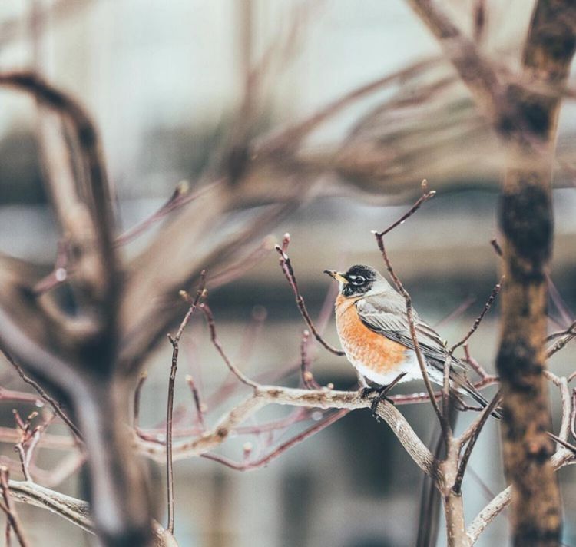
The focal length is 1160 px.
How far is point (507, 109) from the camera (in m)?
1.023
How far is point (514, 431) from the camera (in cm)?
95.2
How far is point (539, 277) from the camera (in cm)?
98.0
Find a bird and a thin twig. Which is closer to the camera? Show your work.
Bird: pixel (388, 336), depth ≈ 130.3 cm
Thin twig: pixel (170, 397), depth ≈ 97.1 cm
Depths: 97.1 < 130.3
Answer: thin twig
